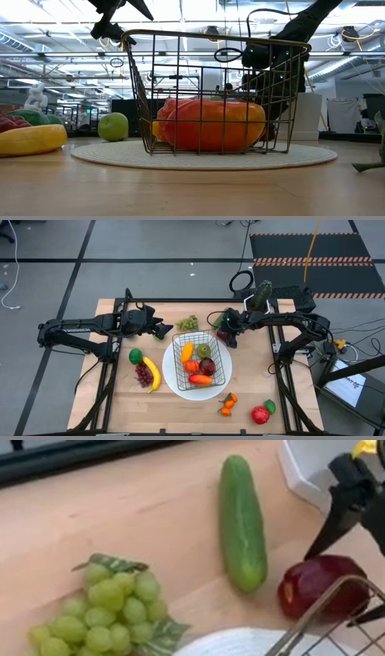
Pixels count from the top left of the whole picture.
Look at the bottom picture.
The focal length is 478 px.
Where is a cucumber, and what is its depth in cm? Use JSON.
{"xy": [243, 524], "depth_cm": 46.0}
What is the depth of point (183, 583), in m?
0.43
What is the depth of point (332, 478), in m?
0.54
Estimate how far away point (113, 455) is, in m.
0.47
